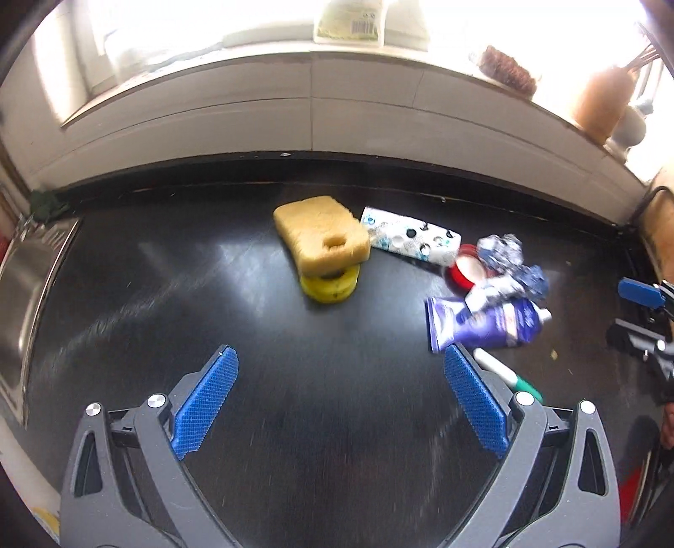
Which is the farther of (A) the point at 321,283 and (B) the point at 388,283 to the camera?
(B) the point at 388,283

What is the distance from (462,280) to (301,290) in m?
0.17

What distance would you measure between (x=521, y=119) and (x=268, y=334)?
379 mm

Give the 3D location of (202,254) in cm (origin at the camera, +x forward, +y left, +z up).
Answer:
(26.1, 15.2, 2.2)

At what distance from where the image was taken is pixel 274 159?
29.3cm

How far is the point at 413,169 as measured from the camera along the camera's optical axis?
0.969ft

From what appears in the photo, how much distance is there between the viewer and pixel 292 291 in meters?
0.24

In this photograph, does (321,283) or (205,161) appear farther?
(205,161)

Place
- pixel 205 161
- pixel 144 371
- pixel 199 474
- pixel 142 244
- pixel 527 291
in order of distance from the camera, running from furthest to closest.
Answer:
pixel 205 161, pixel 142 244, pixel 527 291, pixel 144 371, pixel 199 474

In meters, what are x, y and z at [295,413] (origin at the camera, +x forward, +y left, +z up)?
(0.188, 0.035, -0.114)

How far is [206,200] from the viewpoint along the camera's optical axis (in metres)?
0.30

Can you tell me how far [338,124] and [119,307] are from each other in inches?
13.19

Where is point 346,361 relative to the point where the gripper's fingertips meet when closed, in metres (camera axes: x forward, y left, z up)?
(0.083, -0.007, -0.041)

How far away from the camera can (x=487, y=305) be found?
8.81 inches

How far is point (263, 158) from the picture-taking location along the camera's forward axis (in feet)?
0.96

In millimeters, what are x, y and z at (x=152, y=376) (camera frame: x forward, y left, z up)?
(188, 180, -99)

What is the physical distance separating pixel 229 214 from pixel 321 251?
15.7 centimetres

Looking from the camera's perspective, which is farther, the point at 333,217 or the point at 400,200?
the point at 400,200

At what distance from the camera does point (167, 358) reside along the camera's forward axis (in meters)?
0.20

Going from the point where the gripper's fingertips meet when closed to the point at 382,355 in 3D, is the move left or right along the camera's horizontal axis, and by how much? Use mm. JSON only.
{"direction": "right", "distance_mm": 39}

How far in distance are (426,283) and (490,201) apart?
0.19m

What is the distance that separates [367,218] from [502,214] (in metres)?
0.22

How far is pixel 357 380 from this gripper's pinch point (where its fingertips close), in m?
0.10

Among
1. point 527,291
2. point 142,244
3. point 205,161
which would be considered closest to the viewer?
point 527,291

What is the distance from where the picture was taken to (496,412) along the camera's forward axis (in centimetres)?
6.2

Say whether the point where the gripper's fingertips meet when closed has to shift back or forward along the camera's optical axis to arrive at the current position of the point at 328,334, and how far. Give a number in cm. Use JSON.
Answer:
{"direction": "forward", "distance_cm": 9.4}

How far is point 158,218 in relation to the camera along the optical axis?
0.29 m
